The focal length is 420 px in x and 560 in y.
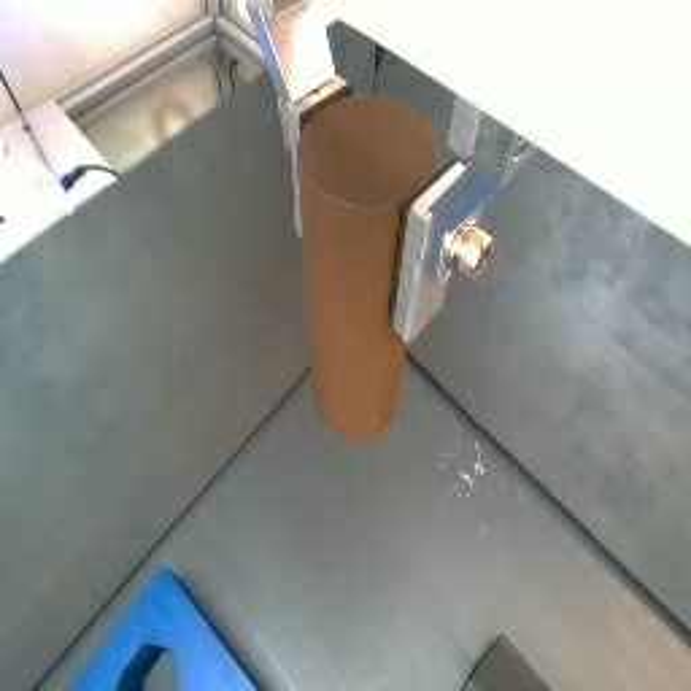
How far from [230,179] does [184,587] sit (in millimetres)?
275

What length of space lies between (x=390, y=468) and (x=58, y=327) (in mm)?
299

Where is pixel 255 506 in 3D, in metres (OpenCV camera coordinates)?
(-0.077, 0.111, 0.398)

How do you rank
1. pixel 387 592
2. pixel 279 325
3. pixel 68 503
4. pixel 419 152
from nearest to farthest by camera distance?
pixel 419 152
pixel 68 503
pixel 387 592
pixel 279 325

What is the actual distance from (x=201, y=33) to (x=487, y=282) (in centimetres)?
66.0

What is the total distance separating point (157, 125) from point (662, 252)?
0.763 m

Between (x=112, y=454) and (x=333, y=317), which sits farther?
(x=112, y=454)

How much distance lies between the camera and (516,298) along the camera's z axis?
1.326 feet

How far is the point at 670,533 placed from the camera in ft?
1.167

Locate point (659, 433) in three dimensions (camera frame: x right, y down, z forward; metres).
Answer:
(0.275, 0.054, 0.356)

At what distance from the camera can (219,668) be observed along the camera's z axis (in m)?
0.300

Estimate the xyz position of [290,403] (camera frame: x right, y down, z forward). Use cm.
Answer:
(-4.9, 4.3, 44.2)

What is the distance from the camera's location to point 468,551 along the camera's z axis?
38.6 cm

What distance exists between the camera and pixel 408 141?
126mm

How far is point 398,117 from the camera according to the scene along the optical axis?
131 mm

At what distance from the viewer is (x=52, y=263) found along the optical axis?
31.1cm

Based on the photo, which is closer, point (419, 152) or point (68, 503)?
point (419, 152)

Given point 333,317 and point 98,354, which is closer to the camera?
point 333,317

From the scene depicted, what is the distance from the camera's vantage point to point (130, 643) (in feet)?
1.000

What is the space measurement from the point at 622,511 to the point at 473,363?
16.1 cm

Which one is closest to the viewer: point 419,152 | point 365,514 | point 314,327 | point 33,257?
point 419,152

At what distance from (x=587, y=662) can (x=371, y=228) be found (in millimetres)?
381

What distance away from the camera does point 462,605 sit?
0.367m
